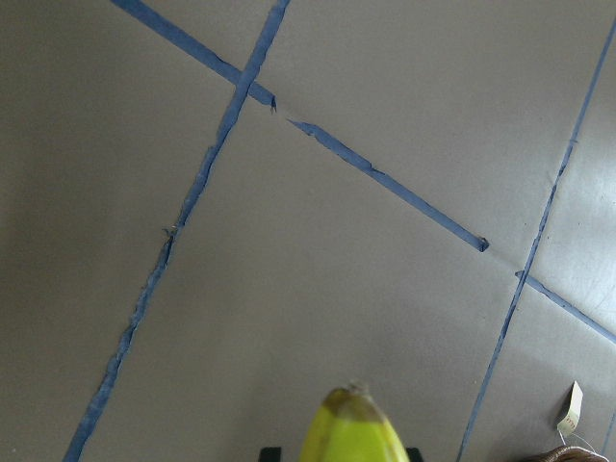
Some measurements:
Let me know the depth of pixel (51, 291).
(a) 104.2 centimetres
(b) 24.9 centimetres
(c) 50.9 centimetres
b
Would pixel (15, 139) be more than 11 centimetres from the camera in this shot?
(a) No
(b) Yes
b
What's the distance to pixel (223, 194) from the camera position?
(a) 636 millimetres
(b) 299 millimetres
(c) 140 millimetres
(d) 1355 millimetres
b
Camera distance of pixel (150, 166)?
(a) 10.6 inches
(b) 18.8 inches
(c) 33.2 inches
a
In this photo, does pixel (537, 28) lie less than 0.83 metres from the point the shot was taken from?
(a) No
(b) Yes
b
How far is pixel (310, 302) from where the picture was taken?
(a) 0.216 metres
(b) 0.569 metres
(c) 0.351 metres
c
